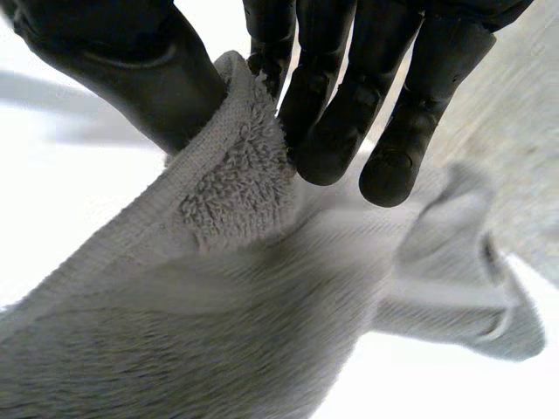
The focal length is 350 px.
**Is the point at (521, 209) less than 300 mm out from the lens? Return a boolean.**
False

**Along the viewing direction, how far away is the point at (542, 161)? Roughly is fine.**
Around 547 mm.

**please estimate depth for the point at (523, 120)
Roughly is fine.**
Around 559 mm.

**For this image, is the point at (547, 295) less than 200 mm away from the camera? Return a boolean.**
False

